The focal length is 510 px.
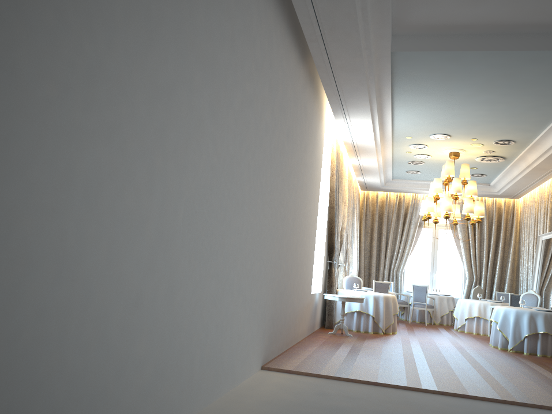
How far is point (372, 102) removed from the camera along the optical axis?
8.67 meters

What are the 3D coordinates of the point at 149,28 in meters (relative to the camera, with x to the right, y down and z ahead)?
(-0.74, -1.04, 2.98)

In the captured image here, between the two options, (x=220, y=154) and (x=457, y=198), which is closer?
(x=220, y=154)

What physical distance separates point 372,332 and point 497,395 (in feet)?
16.8

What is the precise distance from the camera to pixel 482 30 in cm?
679

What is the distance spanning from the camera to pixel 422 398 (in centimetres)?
541

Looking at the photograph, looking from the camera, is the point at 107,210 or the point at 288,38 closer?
the point at 107,210

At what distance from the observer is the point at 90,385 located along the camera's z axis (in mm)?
2622

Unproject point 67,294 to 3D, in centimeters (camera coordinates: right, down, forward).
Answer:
(-97, 41, 239)

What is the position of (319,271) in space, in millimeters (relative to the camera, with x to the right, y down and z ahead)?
(926, 1376, 10937)

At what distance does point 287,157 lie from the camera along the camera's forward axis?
6819 mm

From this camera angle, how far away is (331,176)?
11.1m

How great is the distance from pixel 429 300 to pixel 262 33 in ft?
37.7

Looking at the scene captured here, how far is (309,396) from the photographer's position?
5.01 metres

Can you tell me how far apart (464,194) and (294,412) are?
29.7ft

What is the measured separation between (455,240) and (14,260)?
52.9ft

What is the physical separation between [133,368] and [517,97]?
25.3ft

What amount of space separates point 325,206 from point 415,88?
3.54m

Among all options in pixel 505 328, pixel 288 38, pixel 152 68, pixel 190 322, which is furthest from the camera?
pixel 505 328

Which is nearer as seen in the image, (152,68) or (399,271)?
(152,68)

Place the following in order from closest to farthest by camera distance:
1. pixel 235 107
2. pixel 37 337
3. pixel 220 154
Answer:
pixel 37 337 < pixel 220 154 < pixel 235 107

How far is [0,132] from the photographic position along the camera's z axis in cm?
193

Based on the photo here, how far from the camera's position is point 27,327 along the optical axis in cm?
214
